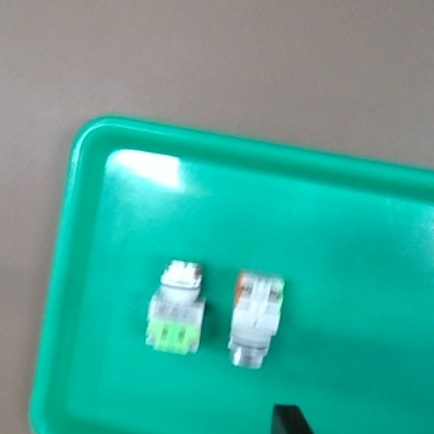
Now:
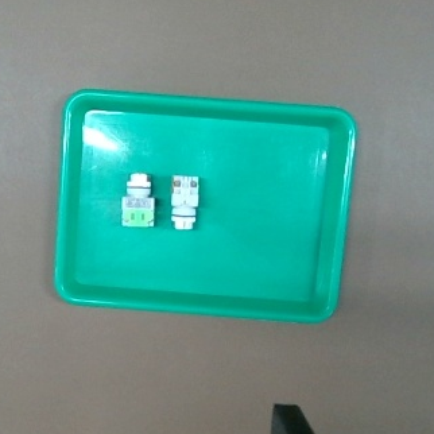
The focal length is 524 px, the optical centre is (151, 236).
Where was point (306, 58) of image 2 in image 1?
out of view
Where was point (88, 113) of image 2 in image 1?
[114, 153]
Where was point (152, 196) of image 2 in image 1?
[202, 299]
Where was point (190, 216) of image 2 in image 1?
[261, 347]
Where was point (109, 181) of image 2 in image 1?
[136, 264]
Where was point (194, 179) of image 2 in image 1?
[277, 286]
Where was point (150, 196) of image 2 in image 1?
[197, 300]
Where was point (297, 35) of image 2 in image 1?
out of view
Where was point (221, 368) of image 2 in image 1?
out of view
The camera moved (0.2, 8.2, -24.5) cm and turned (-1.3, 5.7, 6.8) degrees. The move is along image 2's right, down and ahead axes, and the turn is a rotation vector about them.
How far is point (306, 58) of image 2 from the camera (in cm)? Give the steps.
In image 1: out of view, so can't triangulate
Depth ~ 61.2 cm
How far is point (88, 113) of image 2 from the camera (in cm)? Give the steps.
In image 1: (114, 153)
Lens distortion: small
With the camera's turn undone = (114, 153) rotated by (1.3, -5.7, -6.8) degrees = (50, 148)
Parallax in x = 50 - 88 = -38 px
Pixels from centre = 50 - 151 = -101 px
Depth = (focal length * move right - pixels from centre * move ahead) / parallax = (524 * 0.2 - (-101) * (-24.5)) / (-38) = (104.8 - 2474.5) / (-38) = -2369.7 / (-38) = 62.4 cm
